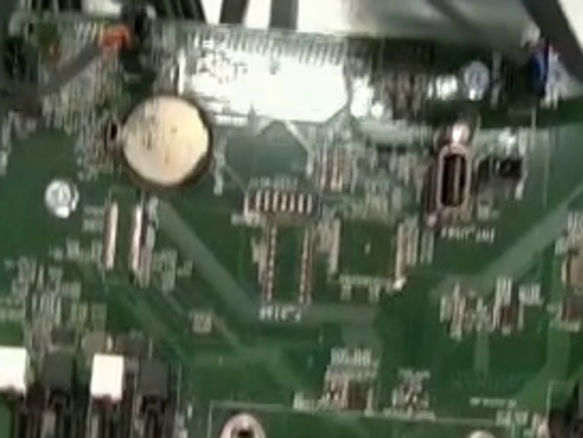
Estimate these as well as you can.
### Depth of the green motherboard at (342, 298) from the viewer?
Estimated at 0.197 m.

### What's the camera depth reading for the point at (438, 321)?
Looks like 0.197 m.

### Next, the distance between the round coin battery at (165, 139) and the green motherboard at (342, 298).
About 0.054 m.

